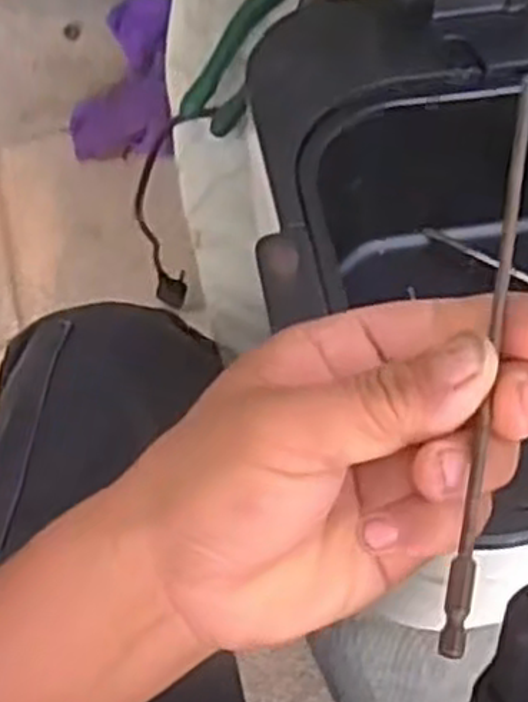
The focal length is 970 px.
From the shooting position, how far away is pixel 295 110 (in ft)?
1.675

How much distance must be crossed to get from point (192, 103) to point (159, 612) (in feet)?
1.432

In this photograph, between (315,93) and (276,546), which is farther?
(315,93)

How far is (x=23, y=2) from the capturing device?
3.685 ft

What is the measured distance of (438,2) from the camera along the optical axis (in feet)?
1.798

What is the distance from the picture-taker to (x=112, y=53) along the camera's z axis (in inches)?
44.99

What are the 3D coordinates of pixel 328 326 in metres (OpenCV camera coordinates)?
(0.021, -0.007, 0.318)

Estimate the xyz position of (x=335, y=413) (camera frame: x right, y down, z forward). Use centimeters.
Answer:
(2.1, 1.8, 27.7)

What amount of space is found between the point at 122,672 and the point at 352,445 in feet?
0.378

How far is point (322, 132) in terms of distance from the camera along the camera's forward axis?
511mm

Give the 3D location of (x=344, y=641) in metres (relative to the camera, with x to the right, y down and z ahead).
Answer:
(0.046, 0.167, 0.541)

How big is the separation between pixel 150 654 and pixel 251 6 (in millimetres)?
492

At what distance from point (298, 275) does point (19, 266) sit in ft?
2.246

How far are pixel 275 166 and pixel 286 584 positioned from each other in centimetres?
25.6

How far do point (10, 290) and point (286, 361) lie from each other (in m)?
0.814

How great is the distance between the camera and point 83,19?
3.778 feet

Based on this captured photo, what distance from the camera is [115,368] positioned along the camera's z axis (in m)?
0.505

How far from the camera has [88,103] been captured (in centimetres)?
112.4

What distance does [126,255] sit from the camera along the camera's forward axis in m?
1.097
